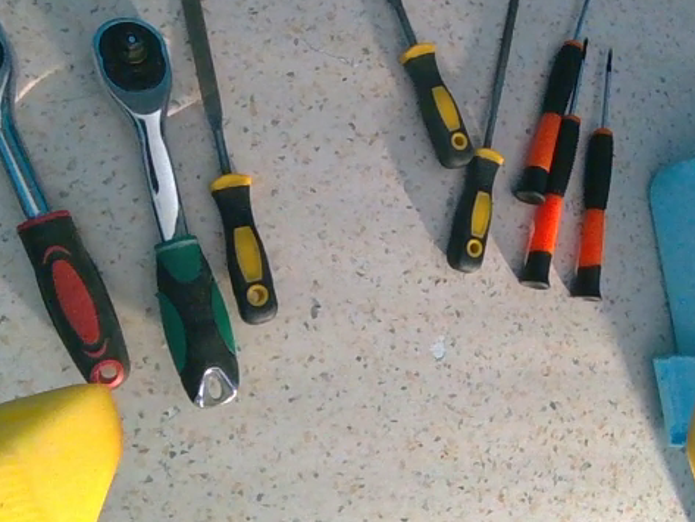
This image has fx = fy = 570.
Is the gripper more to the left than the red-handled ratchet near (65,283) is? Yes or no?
no
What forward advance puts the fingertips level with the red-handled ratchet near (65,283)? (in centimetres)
about 9.6 cm
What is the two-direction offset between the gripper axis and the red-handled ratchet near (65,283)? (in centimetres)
left 11.8 cm / down 4.1 cm
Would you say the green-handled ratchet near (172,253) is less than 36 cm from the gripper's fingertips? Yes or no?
yes
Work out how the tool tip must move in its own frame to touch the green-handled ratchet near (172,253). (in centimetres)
left 8.7 cm / down 4.1 cm / forward 11.7 cm
